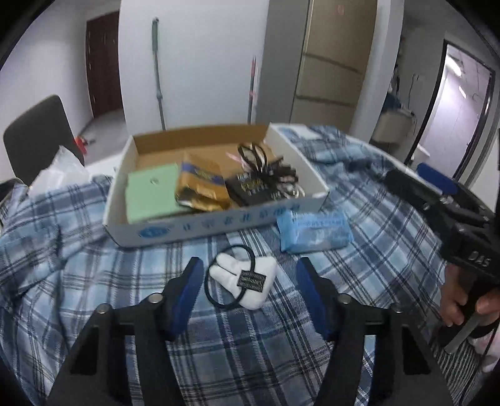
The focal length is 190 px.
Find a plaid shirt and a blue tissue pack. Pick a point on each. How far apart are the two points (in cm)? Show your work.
Plaid shirt: pixel (230, 344), depth ≈ 12.5 cm
Blue tissue pack: pixel (302, 231), depth ≈ 18.2 cm
Difference in the image plane ≈ 10.9 cm
Depth difference = 18.2 - 12.5 = 5.7 cm
Straight-line distance = √(difference in the image plane² + depth difference²) = √(10.9² + 5.7²) = 12.3 cm
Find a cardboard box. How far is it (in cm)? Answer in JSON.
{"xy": [144, 151], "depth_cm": 27.3}
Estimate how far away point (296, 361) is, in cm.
11.5
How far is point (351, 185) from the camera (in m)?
0.274
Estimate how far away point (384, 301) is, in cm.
15.4
